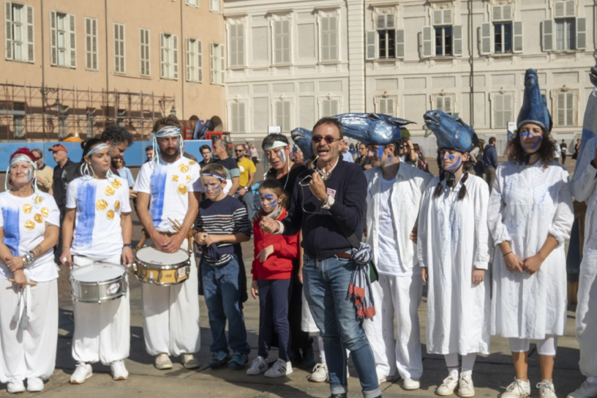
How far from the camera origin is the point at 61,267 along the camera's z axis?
41.4 ft

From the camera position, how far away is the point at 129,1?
37524 mm

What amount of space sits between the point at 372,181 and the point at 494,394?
1.72 meters

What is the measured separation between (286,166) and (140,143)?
3006 cm

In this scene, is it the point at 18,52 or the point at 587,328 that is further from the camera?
the point at 18,52

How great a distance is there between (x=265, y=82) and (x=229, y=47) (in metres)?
2.88

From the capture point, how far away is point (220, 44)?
43962mm

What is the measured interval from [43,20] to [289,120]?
45.5 ft

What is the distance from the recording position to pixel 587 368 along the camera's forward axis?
18.4 ft

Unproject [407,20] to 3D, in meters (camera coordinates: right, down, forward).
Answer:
(5.26, -8.67, 40.62)

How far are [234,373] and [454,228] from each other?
2.15 meters

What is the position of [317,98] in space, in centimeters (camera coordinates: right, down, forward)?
(93, -502, 4210)

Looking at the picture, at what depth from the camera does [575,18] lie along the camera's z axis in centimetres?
3780

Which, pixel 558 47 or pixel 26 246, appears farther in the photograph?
pixel 558 47

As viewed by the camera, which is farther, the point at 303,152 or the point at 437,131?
the point at 303,152

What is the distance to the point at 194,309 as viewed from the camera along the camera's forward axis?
697cm

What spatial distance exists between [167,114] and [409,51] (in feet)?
39.3

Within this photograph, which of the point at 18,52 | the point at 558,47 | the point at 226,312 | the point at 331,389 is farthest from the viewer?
the point at 558,47

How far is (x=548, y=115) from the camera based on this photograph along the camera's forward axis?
5.78 m

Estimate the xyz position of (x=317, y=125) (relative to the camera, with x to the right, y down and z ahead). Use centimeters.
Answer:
(11, -45, 515)

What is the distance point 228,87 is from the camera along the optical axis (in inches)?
1739

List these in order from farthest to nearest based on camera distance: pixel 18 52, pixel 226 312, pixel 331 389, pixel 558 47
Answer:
1. pixel 558 47
2. pixel 18 52
3. pixel 226 312
4. pixel 331 389

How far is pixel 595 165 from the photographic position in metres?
5.44
